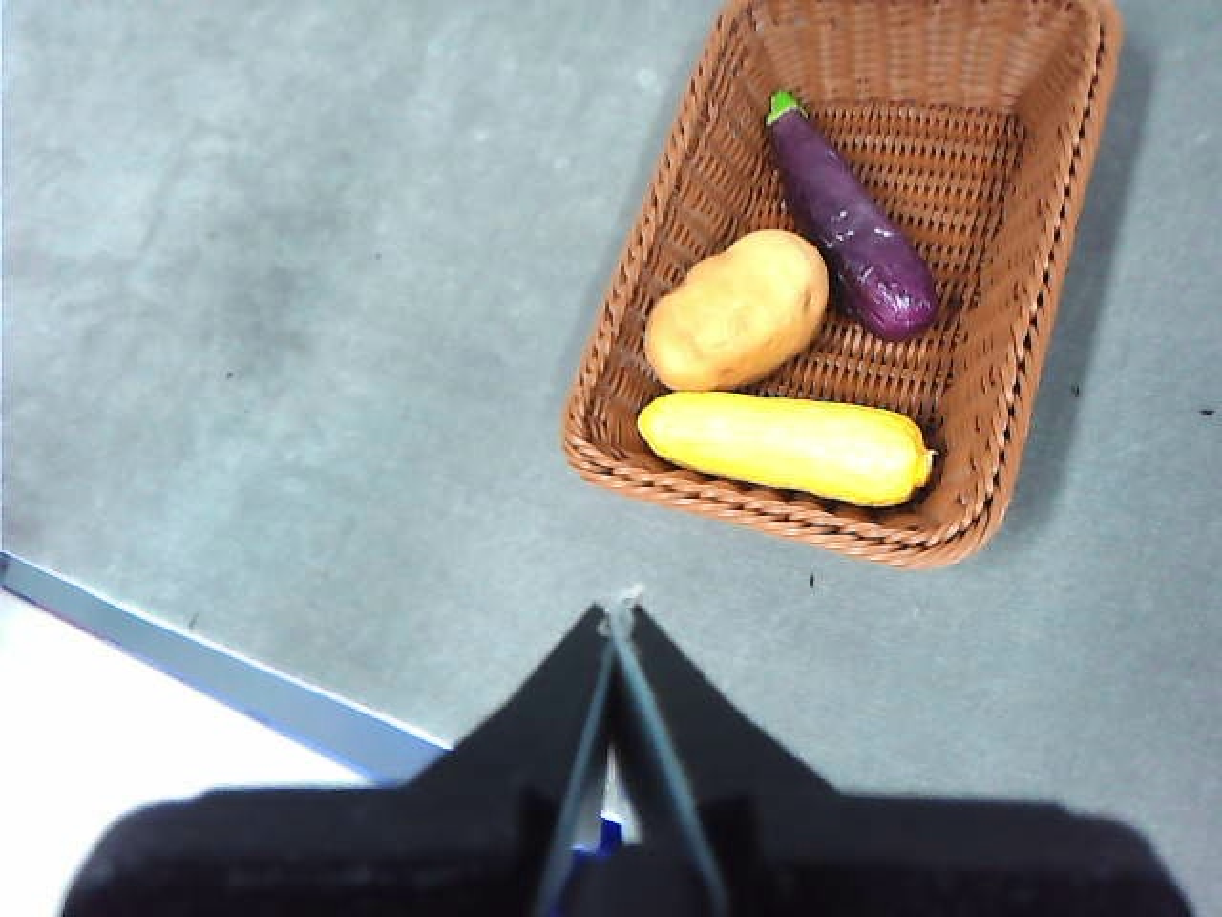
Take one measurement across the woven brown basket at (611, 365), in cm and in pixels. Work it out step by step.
True span ≈ 19.3 cm
Edge pixels: (645, 195), (1058, 298)
Span in the image = √((1058 − 645)² + (298 − 195)²) = 426 px
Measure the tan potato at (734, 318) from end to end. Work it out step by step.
True span ≈ 9.1 cm
Edge pixels: (649, 368), (824, 266)
Span in the image = √((824 − 649)² + (368 − 266)²) = 203 px
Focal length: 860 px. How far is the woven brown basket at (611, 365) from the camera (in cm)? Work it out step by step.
Depth = focal length × true span / span in the image = 860 × 19.3 / 426 = 39.0 cm
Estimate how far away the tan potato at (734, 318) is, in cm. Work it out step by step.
Depth = focal length × true span / span in the image = 860 × 9.1 / 203 = 38.6 cm
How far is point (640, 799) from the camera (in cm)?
10.0
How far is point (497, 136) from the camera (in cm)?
55.4
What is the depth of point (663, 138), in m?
0.514
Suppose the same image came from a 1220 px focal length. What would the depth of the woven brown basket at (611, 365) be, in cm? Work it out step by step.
Depth = focal length × true span / span in the image = 1220 × 19.3 / 426 = 55.3 cm
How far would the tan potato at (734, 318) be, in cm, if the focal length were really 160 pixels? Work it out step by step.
Depth = focal length × true span / span in the image = 160 × 9.1 / 203 = 7.2 cm
